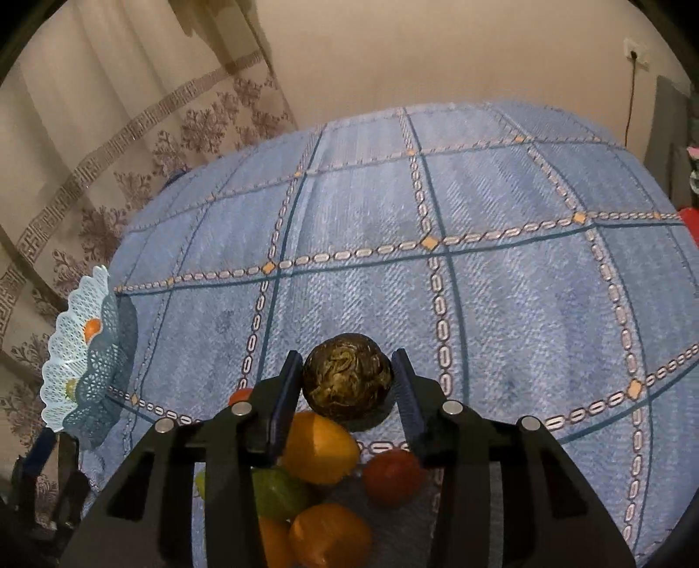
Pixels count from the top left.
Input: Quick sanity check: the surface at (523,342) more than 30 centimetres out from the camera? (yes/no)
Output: No
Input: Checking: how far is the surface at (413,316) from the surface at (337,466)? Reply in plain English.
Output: They're about 9.5 centimetres apart.
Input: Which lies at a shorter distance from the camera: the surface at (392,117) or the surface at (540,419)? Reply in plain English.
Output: Should be the surface at (540,419).
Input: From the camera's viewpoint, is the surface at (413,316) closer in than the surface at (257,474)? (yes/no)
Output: No
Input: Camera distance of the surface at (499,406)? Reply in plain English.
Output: Approximately 11.4 centimetres.
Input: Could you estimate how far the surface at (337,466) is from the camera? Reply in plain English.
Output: It's 10.3 centimetres away.
